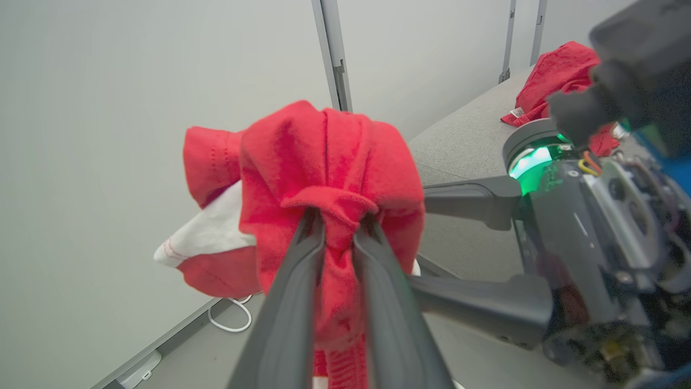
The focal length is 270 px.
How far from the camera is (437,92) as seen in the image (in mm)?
1073

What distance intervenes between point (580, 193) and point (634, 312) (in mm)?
46

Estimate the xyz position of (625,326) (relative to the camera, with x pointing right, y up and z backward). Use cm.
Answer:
(7.8, -3.9, -6.9)

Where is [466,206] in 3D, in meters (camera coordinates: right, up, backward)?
(0.059, -0.010, -0.130)

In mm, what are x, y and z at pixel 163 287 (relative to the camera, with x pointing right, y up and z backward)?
(-407, -226, -576)

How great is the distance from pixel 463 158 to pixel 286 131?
456 mm

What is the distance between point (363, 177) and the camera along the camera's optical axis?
0.092 m

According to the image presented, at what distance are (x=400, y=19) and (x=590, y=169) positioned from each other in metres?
0.863

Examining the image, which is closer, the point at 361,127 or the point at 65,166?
the point at 361,127

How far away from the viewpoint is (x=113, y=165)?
45.4 centimetres

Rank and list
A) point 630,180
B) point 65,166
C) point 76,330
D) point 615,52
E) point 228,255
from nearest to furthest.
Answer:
1. point 615,52
2. point 630,180
3. point 228,255
4. point 65,166
5. point 76,330

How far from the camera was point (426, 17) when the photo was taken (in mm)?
880

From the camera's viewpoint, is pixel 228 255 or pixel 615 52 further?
pixel 228 255

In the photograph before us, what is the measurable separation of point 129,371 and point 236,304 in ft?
0.880

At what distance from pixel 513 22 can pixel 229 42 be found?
56.72 inches

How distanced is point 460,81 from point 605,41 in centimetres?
125.7

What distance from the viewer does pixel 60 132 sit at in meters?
0.393

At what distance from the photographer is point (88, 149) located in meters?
0.424

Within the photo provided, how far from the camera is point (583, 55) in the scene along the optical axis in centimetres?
38.4

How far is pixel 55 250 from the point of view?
1.409ft

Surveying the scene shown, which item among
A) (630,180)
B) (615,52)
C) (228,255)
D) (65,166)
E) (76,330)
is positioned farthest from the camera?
(76,330)

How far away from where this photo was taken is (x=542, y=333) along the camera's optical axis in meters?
0.082

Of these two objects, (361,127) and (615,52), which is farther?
(361,127)
